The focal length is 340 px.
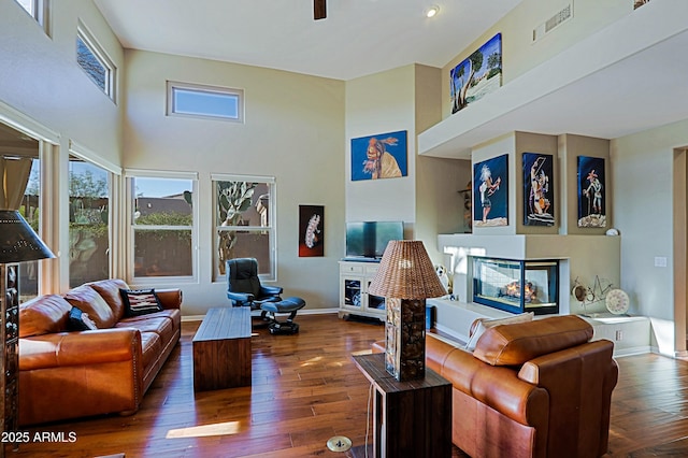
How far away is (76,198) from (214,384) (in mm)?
2930

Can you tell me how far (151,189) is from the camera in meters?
5.47

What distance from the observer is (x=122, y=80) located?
5.19m

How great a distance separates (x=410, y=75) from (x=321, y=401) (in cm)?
513

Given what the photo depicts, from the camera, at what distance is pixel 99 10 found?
14.3 ft

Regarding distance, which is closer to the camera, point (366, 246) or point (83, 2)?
point (83, 2)

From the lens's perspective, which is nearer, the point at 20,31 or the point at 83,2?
the point at 20,31

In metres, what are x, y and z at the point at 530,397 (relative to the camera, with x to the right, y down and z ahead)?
(0.89, 0.80, 1.60)

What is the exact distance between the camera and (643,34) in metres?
2.36

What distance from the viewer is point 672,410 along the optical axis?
8.74 ft

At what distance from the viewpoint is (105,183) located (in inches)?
190

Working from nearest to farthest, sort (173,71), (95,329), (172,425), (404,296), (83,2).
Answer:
1. (404,296)
2. (172,425)
3. (95,329)
4. (83,2)
5. (173,71)

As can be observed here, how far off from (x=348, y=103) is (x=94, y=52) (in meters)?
3.83

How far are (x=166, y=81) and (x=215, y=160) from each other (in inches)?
57.1

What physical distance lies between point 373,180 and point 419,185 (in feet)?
2.73

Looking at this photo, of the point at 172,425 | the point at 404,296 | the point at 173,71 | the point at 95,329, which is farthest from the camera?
the point at 173,71

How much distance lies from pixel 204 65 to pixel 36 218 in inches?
141

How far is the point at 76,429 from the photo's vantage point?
242 centimetres

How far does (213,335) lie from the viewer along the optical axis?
317cm

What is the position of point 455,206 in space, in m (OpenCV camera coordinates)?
(1.93, -0.38, 5.84)

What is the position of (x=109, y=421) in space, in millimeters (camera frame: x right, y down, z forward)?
(-1754, 1441, 2520)

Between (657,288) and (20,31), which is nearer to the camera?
(20,31)

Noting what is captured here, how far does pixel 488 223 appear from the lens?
467cm
